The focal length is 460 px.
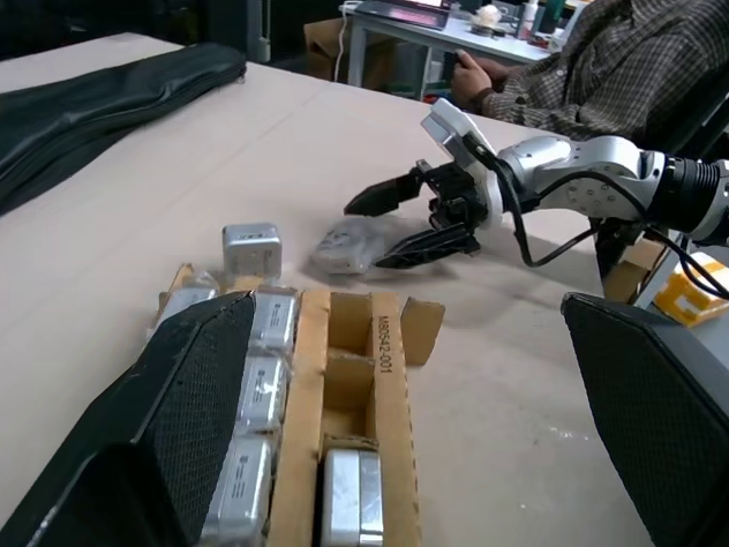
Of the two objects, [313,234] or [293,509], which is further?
[313,234]

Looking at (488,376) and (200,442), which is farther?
(488,376)

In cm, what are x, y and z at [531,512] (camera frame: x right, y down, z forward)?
(8.4, 12.1, 22.7)

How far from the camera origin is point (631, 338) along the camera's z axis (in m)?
0.08

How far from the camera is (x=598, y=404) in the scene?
86 mm

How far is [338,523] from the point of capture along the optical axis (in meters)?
0.17

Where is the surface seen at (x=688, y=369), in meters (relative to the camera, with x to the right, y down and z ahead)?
(0.047, 0.014, 0.065)

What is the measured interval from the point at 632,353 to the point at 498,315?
27.4 cm

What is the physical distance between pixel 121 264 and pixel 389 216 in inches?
8.97

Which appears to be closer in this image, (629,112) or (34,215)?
(34,215)

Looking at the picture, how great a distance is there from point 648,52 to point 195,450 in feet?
3.29

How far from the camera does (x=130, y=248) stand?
344 millimetres

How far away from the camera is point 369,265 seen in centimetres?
36.1

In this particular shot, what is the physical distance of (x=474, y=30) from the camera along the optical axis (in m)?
1.42

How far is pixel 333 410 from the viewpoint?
25.3 cm

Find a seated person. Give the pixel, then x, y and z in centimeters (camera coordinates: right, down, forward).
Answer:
(598, 77), at (45.0, -37.8, 87.2)

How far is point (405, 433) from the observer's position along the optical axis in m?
0.21

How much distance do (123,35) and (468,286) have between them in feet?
2.37
